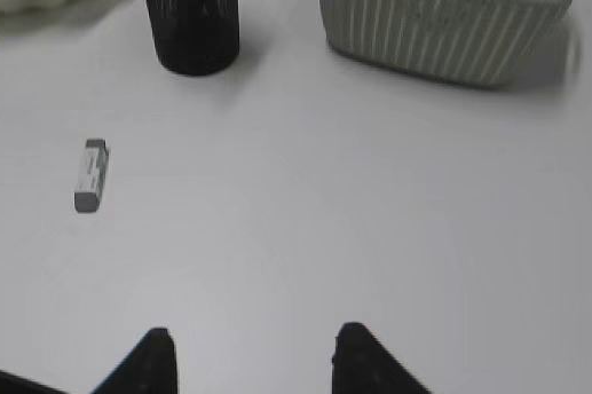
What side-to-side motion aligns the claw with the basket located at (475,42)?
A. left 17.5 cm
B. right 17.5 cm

B

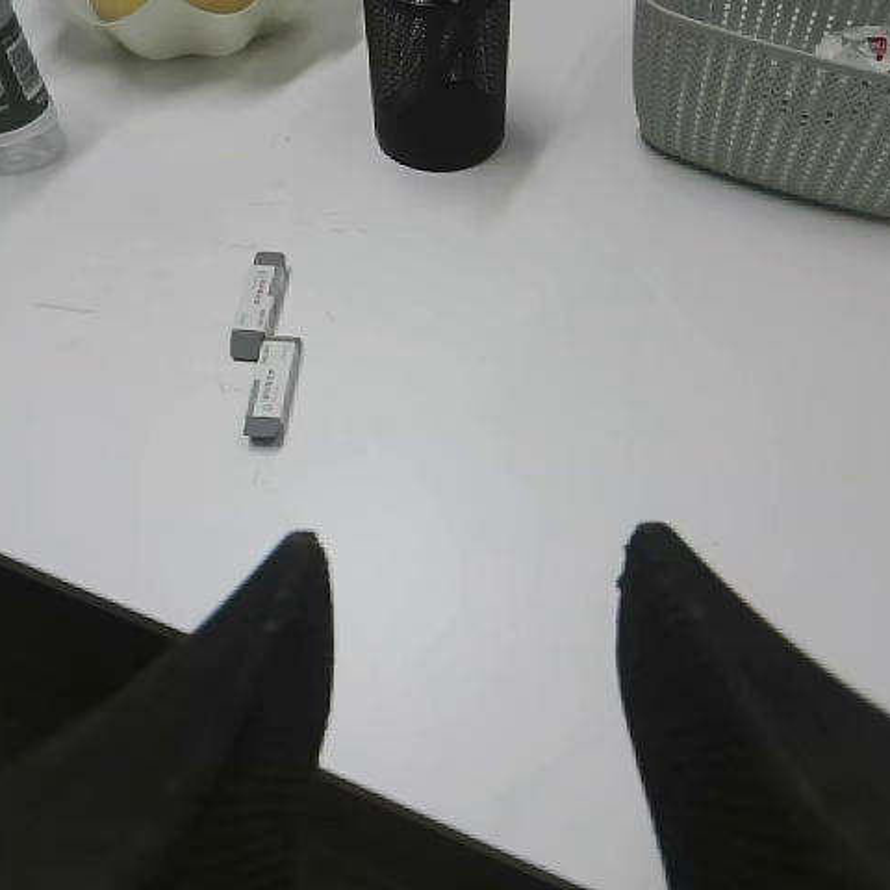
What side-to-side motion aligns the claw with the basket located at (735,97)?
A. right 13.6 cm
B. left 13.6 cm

A

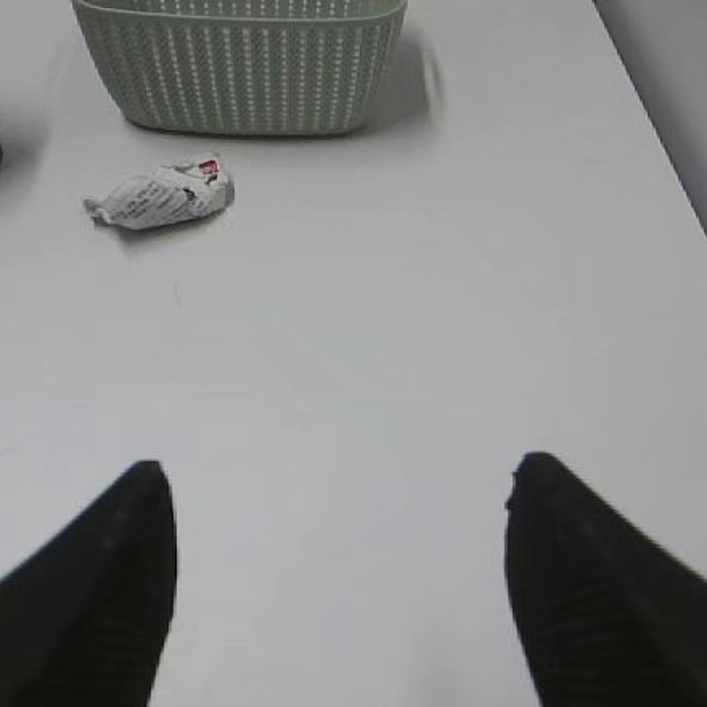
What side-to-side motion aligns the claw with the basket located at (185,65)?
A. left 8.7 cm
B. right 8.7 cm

A

